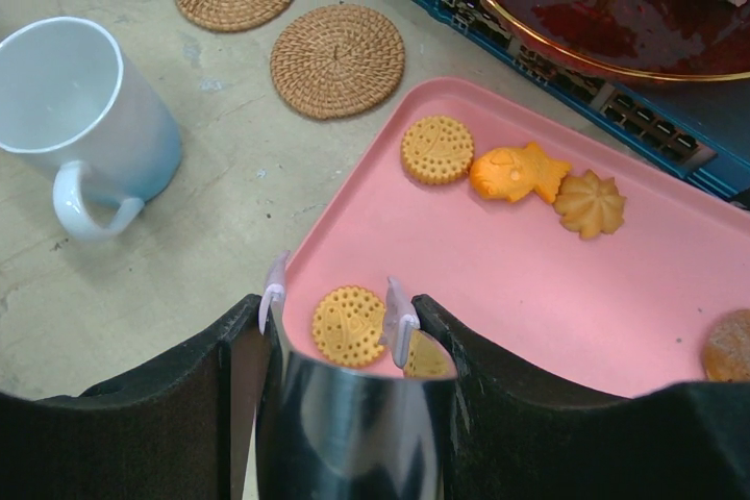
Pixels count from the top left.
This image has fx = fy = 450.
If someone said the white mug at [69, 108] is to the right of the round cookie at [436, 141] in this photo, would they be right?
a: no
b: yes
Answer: a
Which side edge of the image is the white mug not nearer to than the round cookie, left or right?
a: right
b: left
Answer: a
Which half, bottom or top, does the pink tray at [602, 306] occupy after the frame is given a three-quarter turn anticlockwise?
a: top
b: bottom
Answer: b
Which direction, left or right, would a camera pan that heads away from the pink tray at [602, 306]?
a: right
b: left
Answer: b
